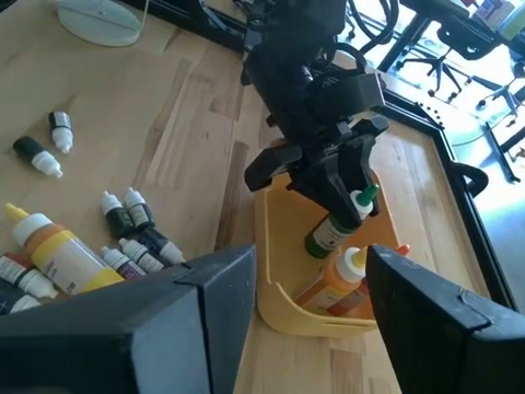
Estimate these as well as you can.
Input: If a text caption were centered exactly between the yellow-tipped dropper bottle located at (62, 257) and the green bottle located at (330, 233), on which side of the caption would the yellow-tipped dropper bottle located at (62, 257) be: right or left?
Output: left
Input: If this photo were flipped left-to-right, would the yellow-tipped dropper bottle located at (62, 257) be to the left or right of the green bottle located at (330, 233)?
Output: right
